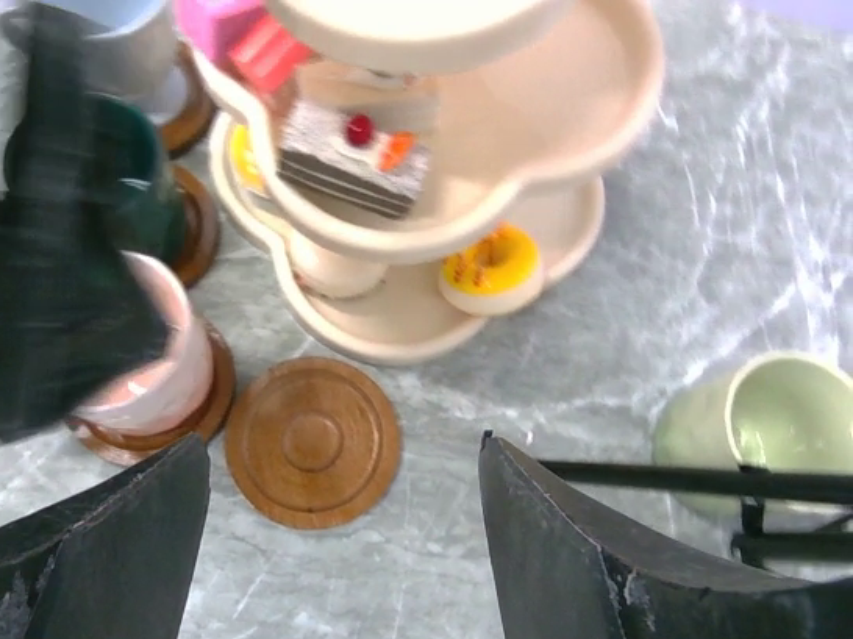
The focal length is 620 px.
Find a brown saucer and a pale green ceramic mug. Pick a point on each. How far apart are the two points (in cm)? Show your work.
Brown saucer: at (313, 436), depth: about 39.1 cm
Pale green ceramic mug: at (778, 414), depth: about 38.8 cm
Gap across the image: about 29.7 cm
Depth gap = 39.1 - 38.8 = 0.3 cm
Distance = sqrt(gap across the image^2 + depth gap^2) = sqrt(29.7^2 + 0.3^2) = 29.7 cm
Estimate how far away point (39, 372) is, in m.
0.154
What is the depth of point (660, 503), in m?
0.399
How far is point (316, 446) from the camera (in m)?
0.389
